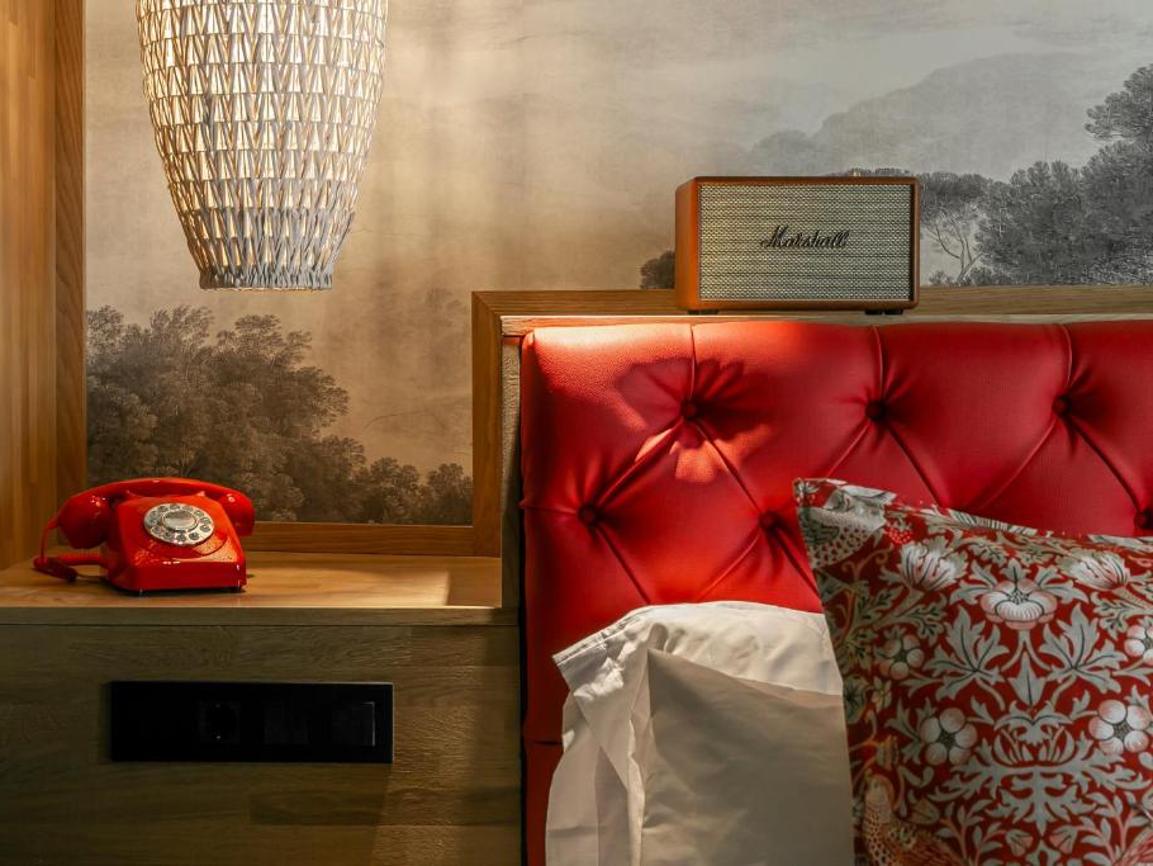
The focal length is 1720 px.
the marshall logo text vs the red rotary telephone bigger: red rotary telephone
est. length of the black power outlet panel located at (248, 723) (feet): 1
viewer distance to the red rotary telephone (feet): 6
